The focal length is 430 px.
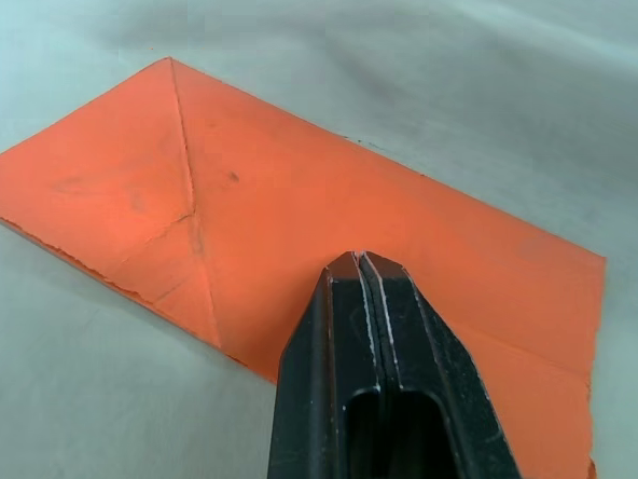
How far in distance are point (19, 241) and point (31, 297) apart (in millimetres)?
14

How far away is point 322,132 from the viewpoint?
12.4 centimetres

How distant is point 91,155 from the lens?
0.371ft

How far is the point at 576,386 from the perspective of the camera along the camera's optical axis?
0.092 metres

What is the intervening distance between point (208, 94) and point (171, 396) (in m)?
0.086

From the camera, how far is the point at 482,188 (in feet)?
0.409

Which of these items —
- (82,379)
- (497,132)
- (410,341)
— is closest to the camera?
(410,341)

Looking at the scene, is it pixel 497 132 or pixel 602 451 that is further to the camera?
pixel 497 132

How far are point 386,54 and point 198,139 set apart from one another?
0.083m

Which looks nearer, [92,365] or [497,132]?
[92,365]

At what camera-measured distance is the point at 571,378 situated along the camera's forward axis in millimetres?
92

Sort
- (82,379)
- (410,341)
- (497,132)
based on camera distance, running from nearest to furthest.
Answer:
1. (410,341)
2. (82,379)
3. (497,132)

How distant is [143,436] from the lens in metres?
0.083

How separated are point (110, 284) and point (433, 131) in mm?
105

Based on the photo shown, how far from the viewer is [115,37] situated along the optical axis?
14.7 centimetres

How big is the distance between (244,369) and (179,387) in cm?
1.4

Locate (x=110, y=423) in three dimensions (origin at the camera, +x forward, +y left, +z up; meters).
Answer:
(0.082, 0.040, -0.035)

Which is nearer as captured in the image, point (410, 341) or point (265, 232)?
point (410, 341)

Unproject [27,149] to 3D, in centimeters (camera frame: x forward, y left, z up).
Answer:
(11.1, 7.7, 2.4)

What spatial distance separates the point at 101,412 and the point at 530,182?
0.415 ft

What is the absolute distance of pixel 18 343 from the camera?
8.7 cm

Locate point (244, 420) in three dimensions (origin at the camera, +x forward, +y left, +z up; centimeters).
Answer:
(8.3, 1.5, -3.6)

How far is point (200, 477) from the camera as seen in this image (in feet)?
0.258
